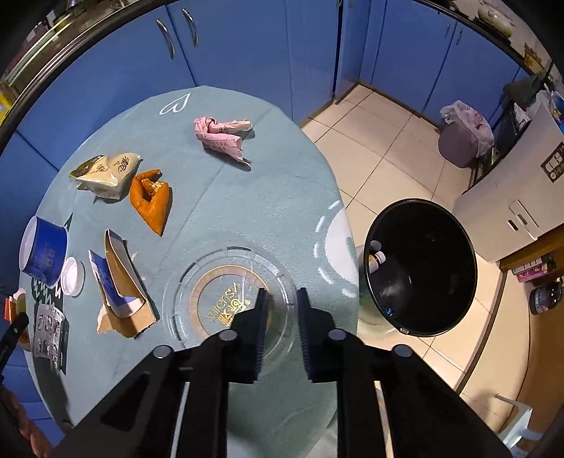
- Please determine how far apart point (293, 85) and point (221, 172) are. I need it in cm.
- I get 77.9 cm.
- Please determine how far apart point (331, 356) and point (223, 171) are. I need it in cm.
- I get 15.7 cm.
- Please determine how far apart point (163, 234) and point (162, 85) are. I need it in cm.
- I get 42.8 cm.
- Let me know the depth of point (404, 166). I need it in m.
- That's 0.879 m.
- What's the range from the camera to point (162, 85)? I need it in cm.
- Depth: 34.2 cm.
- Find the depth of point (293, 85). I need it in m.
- Roughly 0.707 m from the viewpoint.
